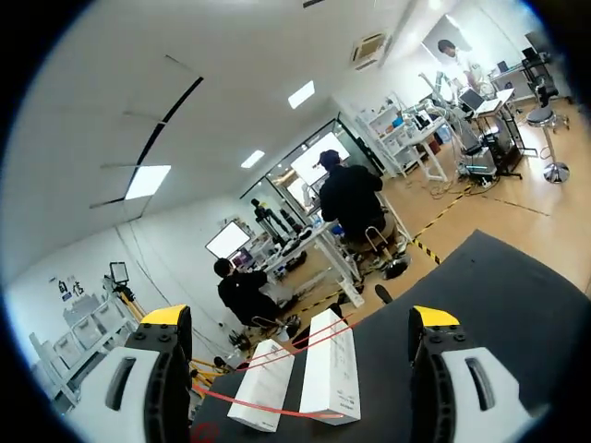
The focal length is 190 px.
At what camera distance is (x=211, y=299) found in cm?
286.5

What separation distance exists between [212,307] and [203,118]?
2801mm

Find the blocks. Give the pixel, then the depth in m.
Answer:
[332,365], 0.295 m

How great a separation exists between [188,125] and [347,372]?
2555 millimetres

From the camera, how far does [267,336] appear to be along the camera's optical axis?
2.266 m

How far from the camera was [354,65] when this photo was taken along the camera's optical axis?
2.871 m

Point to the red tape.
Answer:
(281,412)

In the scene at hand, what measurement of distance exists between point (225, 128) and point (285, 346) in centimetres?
305.5

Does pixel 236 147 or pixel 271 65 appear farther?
pixel 236 147

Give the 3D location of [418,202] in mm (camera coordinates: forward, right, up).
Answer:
(2439, 1717, 338)

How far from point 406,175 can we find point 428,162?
59.4 centimetres

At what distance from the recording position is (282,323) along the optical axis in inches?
85.77

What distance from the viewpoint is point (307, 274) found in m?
3.382

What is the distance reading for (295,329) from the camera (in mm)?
2067

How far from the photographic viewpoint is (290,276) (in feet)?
12.871

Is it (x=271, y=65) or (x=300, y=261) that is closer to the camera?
(x=271, y=65)

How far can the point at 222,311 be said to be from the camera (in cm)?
285.7

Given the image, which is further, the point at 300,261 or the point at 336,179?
the point at 300,261

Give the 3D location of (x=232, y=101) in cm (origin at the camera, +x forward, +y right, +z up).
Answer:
(203.9, -88.2, 160.4)
